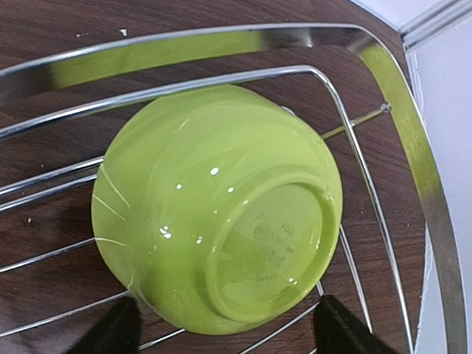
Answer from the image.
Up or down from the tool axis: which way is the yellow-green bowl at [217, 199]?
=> Up.
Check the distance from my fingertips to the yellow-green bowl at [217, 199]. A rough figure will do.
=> 4 cm.
